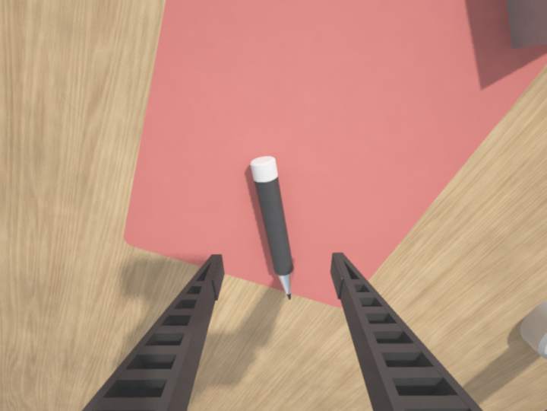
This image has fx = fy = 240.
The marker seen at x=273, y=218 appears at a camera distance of 6.2 in.
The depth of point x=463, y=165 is 6.4 in.
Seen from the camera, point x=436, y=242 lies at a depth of 7.6 in.
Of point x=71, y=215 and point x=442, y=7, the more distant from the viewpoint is point x=71, y=215.
